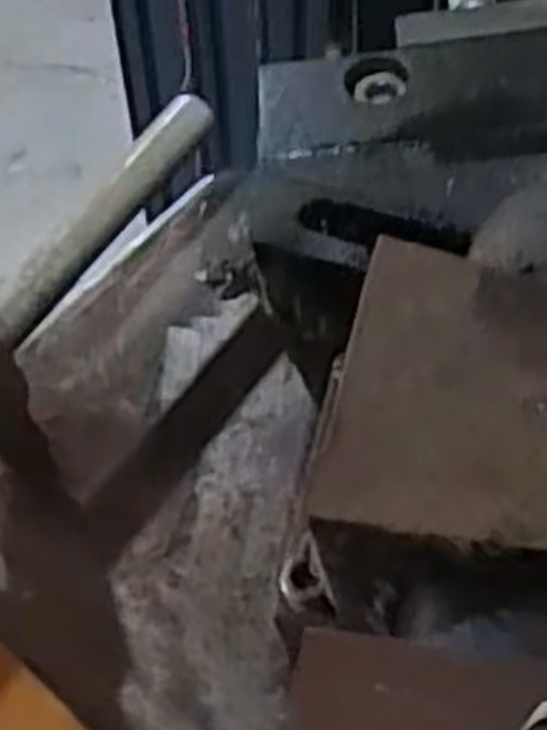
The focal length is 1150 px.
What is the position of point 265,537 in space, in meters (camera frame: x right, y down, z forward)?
(-0.003, 0.054, 0.362)

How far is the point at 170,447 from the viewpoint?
0.389 metres

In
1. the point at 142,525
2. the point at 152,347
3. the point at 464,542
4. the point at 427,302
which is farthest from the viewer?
the point at 152,347

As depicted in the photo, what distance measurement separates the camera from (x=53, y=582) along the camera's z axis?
37.1cm

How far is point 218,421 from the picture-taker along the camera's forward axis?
392mm

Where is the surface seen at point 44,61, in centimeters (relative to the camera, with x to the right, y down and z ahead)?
(-34.5, -45.8, 186.6)

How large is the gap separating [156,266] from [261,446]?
0.298 feet

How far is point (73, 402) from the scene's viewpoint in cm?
40.5

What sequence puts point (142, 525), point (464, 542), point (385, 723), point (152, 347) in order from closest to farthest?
point (385, 723), point (464, 542), point (142, 525), point (152, 347)

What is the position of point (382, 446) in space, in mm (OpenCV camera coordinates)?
(25, 19, 267)

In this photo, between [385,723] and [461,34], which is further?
[461,34]

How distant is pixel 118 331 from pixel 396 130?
121 millimetres

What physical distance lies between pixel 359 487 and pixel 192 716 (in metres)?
0.114

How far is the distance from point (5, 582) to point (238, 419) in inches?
3.60

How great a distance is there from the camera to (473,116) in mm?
380

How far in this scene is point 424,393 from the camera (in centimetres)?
27.5

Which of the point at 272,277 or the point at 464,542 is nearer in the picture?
the point at 464,542

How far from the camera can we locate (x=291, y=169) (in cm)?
38.4

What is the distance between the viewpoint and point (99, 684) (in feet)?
1.127

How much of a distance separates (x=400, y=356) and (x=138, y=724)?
0.457ft

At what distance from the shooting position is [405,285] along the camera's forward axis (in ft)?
0.969

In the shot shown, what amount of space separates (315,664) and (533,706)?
41 mm

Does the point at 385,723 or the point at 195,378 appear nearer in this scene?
the point at 385,723
